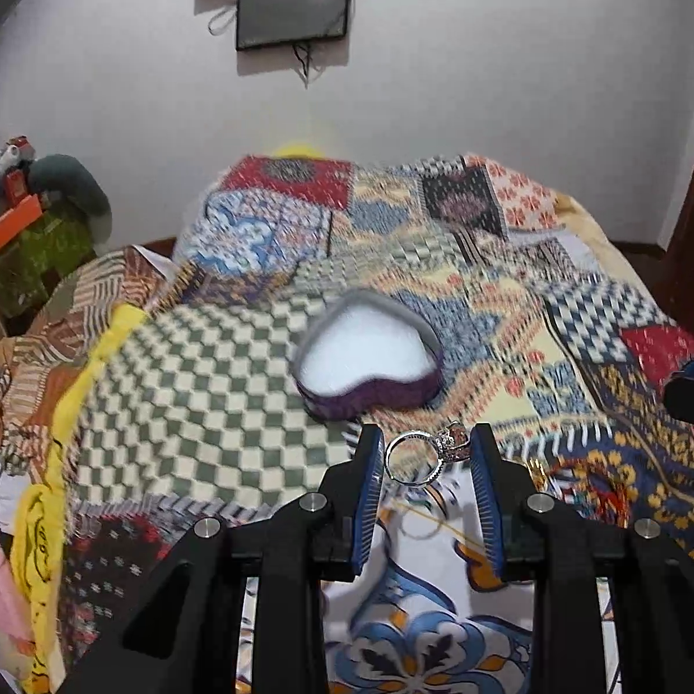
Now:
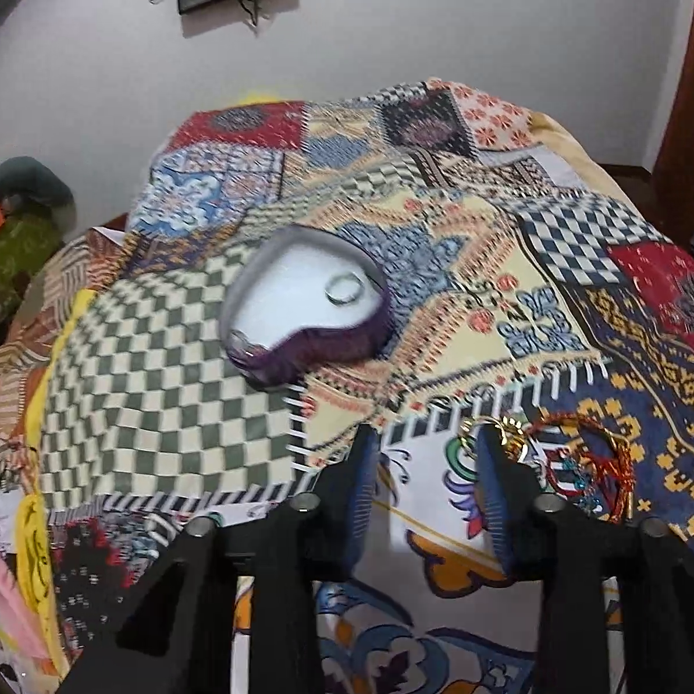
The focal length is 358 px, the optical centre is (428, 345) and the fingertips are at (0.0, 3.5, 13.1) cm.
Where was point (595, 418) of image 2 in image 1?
[600, 466]
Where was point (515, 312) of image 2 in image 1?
[541, 381]
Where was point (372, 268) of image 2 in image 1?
[429, 334]
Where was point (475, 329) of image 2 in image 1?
[510, 392]
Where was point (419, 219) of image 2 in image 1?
[460, 293]
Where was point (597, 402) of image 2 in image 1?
[602, 454]
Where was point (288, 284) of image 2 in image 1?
[355, 338]
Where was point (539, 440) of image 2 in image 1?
[556, 478]
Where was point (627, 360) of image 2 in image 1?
[628, 424]
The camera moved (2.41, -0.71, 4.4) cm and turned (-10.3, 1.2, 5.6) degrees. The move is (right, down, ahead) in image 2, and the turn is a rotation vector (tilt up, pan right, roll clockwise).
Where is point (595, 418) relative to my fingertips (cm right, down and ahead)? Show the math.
In image 1: (600, 466)
Lens distortion: too large to triangulate
Depth ≈ 14.8 cm
Right of the camera ≈ 7.6 cm
Down from the camera ≈ 3.3 cm
Offset = (right, down, depth) − fingertips = (7.6, 3.3, 14.8) − (0.0, 3.5, 13.1) = (7.6, -0.2, 1.7) cm
Between the fingers? no
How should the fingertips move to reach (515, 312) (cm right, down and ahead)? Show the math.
In image 1: (541, 381)
Lens distortion: too large to triangulate
Depth ≈ 19.6 cm
Right of the camera ≈ 4.9 cm
Down from the camera ≈ -1.9 cm
Offset = (right, down, depth) − fingertips = (4.9, -1.9, 19.6) − (0.0, 3.5, 13.1) = (4.9, -5.4, 6.5) cm
Between the fingers? no
